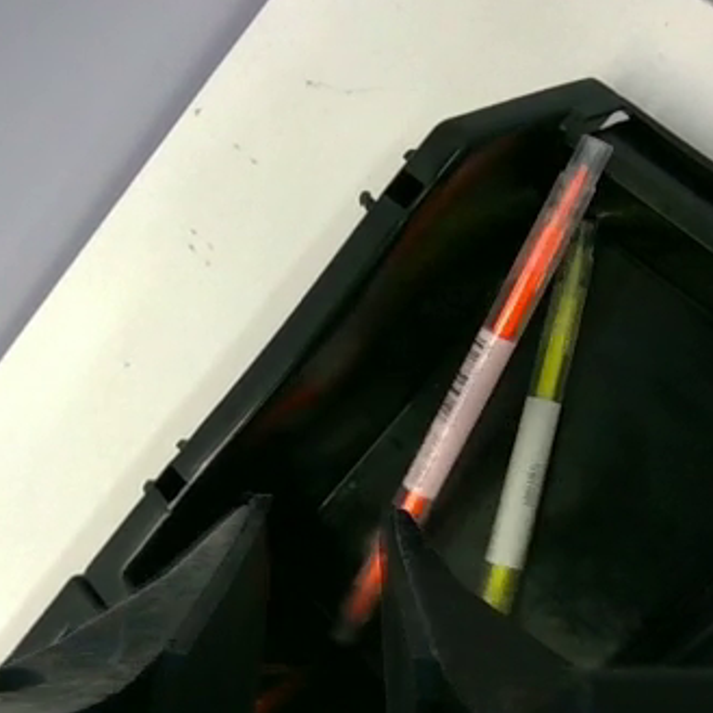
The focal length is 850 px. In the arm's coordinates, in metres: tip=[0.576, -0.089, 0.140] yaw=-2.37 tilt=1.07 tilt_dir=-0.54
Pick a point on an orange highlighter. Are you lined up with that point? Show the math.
Orange highlighter: pixel (545, 248)
Where the gripper would land, going straight down: (489, 535)
Error right in the image ~ 0.023 m
Error up in the image ~ 0.072 m
Image right, in the arm's axes = (cos(yaw), sin(yaw)) = (cos(-2.37), sin(-2.37)) = (-0.717, -0.697)
Image up, in the arm's axes = (-sin(yaw), cos(yaw)) = (0.697, -0.717)
Move = error right * image right + error up * image up = 0.023 * (-0.717, -0.697) + 0.072 * (0.697, -0.717) = (0.034, -0.068) m
Goal = tip + move = (0.576, -0.089) + (0.034, -0.068) = (0.610, -0.157) m
Distance to move = sqrt(0.034**2 + (-0.068)**2) = 0.076 m
Lined up (within 0.02 m)? 0.076 >= 0.02, so no
